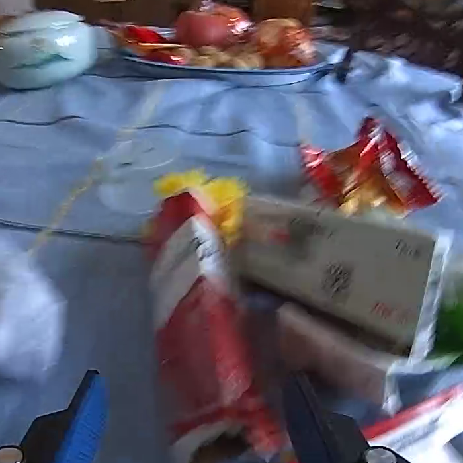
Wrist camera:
Please work out how wide the red snack bag @ (219, 413) is. Measure in m. Tell me briefly.

It's about 0.033 meters across.

